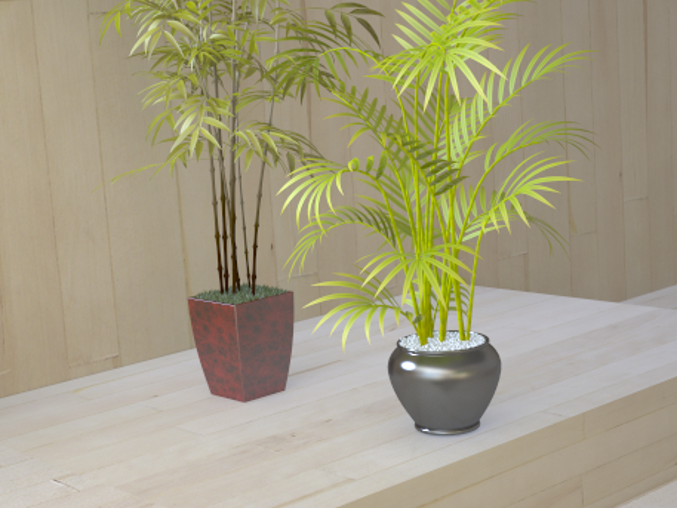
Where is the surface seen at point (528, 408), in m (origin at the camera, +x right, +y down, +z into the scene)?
(0.45, 0.37, 3.20)

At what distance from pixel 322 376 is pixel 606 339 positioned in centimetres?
84

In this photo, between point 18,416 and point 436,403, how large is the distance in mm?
1139

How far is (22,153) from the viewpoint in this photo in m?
3.57

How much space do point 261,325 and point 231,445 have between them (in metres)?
0.43

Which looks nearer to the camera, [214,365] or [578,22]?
[214,365]

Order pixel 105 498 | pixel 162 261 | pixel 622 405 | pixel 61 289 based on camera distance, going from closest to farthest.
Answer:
pixel 105 498 → pixel 622 405 → pixel 61 289 → pixel 162 261

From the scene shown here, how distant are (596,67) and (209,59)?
245 cm

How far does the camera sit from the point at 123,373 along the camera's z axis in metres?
3.76

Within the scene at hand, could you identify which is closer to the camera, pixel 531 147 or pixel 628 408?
pixel 628 408

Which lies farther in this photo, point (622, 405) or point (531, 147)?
point (531, 147)

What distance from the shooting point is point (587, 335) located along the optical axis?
153 inches

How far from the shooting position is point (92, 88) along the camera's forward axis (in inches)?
146

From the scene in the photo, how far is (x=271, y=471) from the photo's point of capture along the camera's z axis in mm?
2831

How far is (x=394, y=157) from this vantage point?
3053 mm

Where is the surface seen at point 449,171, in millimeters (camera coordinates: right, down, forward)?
(234, -176, 2807)

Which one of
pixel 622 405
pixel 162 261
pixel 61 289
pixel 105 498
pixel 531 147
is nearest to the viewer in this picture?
pixel 105 498

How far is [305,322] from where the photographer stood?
4305mm

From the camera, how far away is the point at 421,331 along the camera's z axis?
3007mm

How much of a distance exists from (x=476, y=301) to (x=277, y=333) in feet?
4.00

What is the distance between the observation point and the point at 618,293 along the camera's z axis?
5.56 meters

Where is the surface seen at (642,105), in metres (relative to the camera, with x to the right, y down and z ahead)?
(1.26, -0.62, 5.58)

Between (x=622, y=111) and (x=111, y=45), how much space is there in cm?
252
